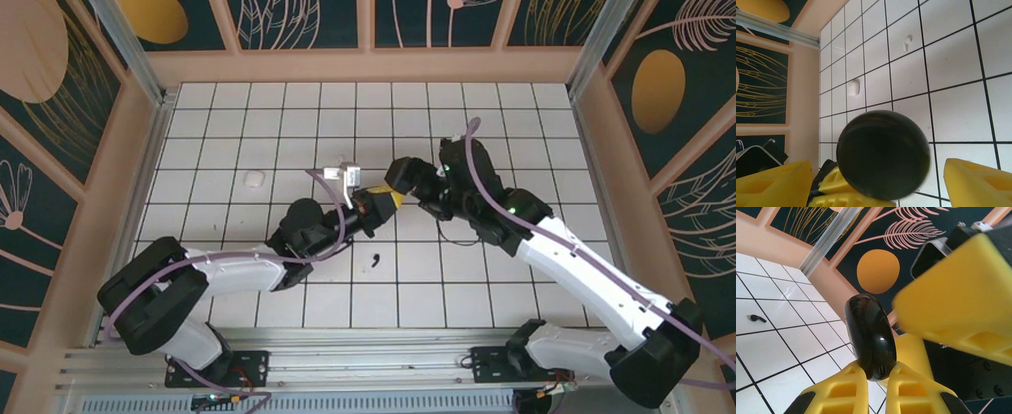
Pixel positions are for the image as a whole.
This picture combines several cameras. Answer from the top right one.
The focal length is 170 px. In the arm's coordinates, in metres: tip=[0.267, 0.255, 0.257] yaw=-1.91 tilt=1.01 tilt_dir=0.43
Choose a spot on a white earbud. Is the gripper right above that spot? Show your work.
White earbud: at (907, 42)
Going straight down, the gripper lands at: (877, 167)
Offset right in the picture ≈ -0.145 m (measured in the arm's xy plane; from this camera angle, the point appears right of the landing spot)
Offset up in the picture ≈ 0.233 m
Picture right, in the arm's axes = (cos(yaw), sin(yaw)) = (cos(-1.91), sin(-1.91)) = (-0.333, -0.943)
Picture up, in the arm's axes = (-sin(yaw), cos(yaw)) = (0.943, -0.333)
Move = offset right · picture right + offset up · picture up = -0.145 · (-0.333, -0.943) + 0.233 · (0.943, -0.333) = (0.268, 0.059) m
New position = tip + move = (0.267, 0.255) + (0.268, 0.059) = (0.535, 0.314) m
Distance to move = √(0.268² + 0.059²) = 0.274 m
Lined up (within 0.02 m)? 0.274 ≥ 0.02, so no
